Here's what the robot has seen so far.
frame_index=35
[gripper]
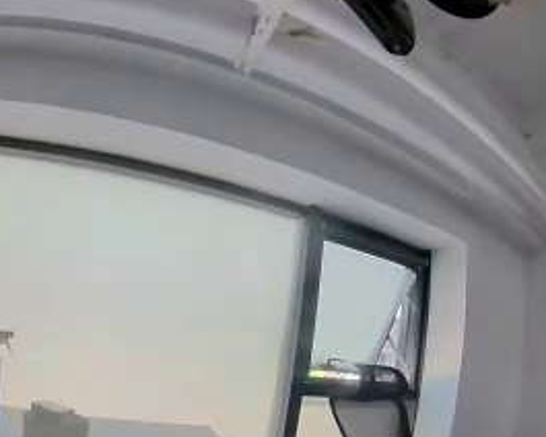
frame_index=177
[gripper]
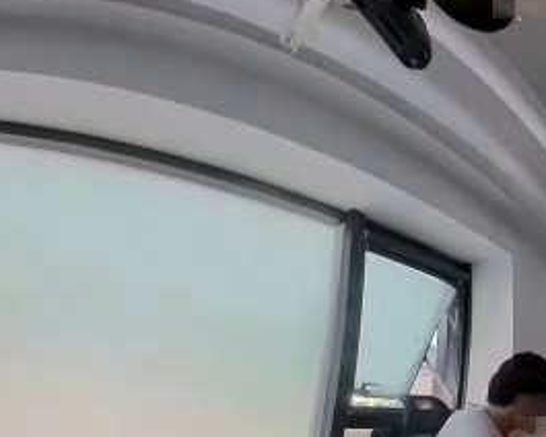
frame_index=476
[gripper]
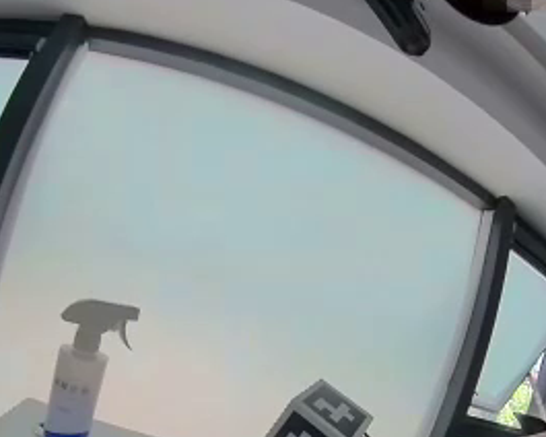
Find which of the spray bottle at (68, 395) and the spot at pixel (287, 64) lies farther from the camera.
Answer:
the spot at pixel (287, 64)
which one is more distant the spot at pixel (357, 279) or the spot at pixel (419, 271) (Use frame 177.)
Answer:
the spot at pixel (419, 271)
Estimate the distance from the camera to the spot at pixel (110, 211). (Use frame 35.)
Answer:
48.4 inches
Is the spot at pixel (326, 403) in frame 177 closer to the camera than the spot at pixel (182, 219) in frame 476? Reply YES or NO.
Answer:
NO
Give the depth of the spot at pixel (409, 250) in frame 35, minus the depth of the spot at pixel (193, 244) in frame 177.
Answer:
30.4 inches
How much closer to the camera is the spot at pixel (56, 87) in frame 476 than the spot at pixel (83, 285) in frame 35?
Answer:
9.4 inches
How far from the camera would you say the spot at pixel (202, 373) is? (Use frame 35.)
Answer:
46.5 inches
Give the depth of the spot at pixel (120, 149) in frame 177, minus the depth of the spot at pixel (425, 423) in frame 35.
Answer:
-15.8 inches
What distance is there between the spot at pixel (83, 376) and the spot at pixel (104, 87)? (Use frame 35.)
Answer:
43.7 inches
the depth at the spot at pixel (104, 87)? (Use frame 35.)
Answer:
41.2 inches
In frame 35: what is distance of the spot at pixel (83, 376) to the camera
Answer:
37.9 inches
